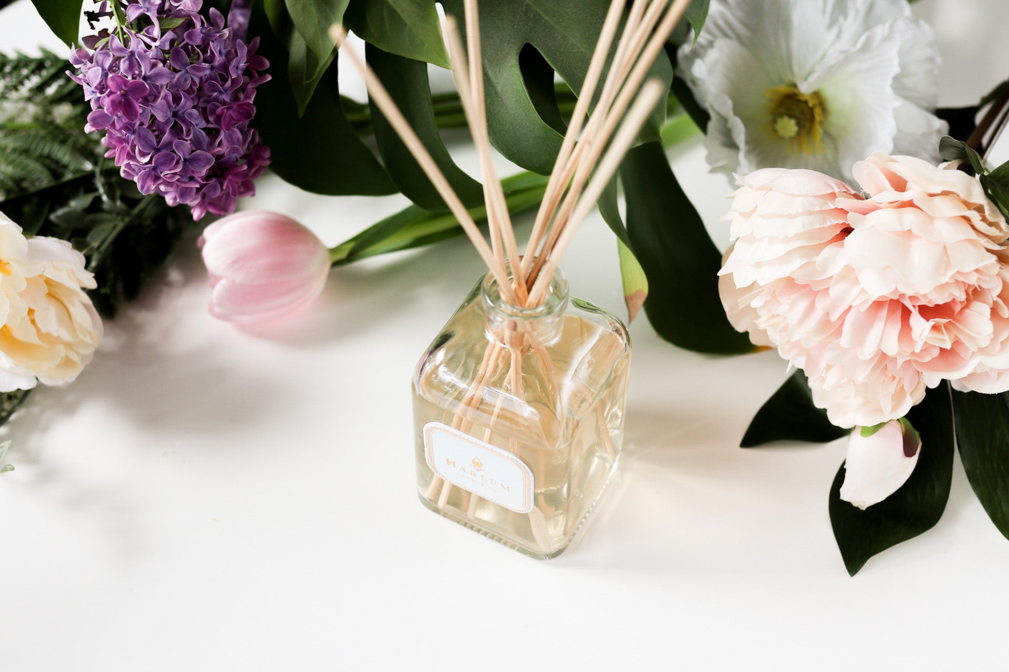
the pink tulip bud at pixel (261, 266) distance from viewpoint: 57 centimetres
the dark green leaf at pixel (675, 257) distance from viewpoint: 56 centimetres
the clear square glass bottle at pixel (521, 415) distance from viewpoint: 48 centimetres
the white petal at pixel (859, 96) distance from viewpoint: 54 centimetres
